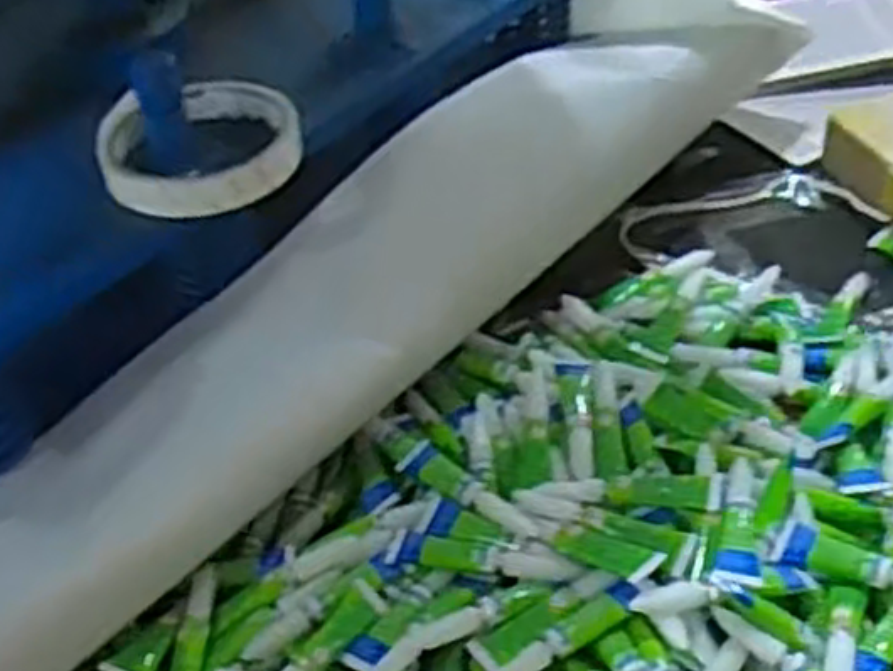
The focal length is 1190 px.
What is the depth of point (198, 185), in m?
0.530
